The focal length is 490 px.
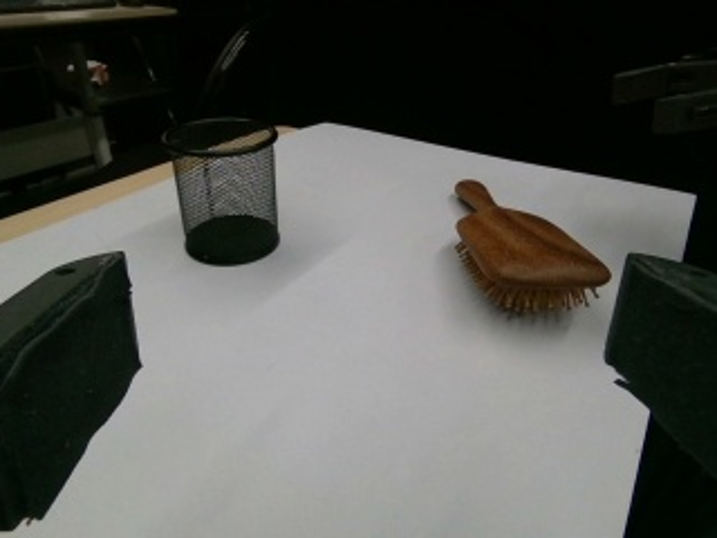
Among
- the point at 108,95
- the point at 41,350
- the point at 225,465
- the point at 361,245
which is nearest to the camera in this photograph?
the point at 41,350

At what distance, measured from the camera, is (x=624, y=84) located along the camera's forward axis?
40.6cm

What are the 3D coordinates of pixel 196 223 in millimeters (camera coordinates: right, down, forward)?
(-130, -37, 383)

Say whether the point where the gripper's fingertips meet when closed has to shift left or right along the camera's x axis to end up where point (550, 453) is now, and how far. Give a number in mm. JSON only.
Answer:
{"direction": "right", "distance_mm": 94}

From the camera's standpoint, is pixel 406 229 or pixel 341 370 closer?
pixel 341 370

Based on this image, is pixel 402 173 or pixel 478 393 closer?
pixel 478 393

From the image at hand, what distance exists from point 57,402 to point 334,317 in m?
0.28

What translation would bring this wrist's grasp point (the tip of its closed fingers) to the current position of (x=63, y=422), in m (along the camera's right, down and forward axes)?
(-0.049, 0.021, -0.042)

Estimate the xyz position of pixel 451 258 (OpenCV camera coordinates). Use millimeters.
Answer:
(79, -9, 420)

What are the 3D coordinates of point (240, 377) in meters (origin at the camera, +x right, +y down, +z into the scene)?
(-0.072, 0.066, 0.293)

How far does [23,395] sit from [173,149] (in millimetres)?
324

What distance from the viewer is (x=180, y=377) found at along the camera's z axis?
0.29 m

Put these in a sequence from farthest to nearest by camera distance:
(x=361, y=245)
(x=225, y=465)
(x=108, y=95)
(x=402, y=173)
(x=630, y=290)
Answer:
1. (x=108, y=95)
2. (x=402, y=173)
3. (x=361, y=245)
4. (x=225, y=465)
5. (x=630, y=290)

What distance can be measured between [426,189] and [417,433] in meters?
0.34

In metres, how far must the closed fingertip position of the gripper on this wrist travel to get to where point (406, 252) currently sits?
0.32

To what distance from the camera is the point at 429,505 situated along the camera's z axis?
0.23 meters

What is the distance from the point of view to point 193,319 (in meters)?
0.34

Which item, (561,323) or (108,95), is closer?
(561,323)

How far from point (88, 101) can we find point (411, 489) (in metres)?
1.88

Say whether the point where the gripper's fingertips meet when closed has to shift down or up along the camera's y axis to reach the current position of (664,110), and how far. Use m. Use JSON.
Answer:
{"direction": "up", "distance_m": 0.109}

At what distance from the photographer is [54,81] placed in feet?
5.92

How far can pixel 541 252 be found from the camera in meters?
0.33

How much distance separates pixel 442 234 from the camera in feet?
1.50

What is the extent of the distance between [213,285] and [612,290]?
313mm

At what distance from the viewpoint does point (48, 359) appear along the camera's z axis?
66 mm

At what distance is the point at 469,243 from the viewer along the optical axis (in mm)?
372

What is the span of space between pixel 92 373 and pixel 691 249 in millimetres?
575
